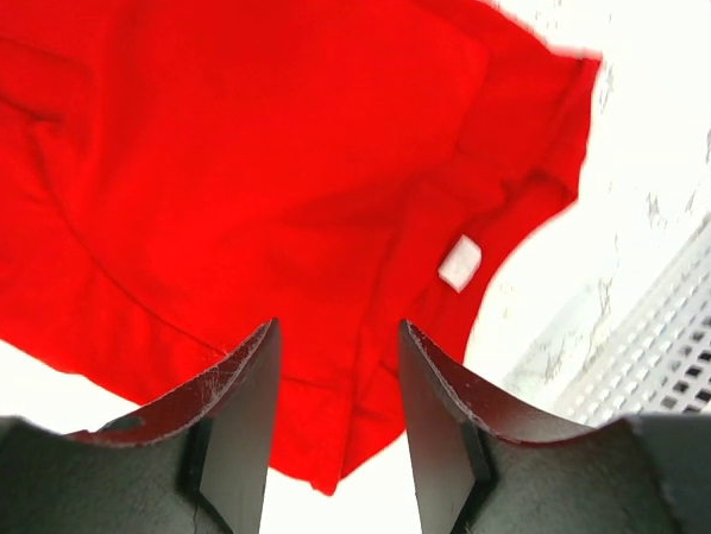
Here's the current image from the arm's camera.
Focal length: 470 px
For this image, determine the depth of the white label near (461, 264). Measure in centimetres. -> It's 27.5 centimeters away.
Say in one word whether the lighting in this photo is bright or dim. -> Bright
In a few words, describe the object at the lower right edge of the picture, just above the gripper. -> White object with a grid of holes
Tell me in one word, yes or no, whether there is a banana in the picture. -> No
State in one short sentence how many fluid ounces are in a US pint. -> A US pint contains 16 US fluid ounces.
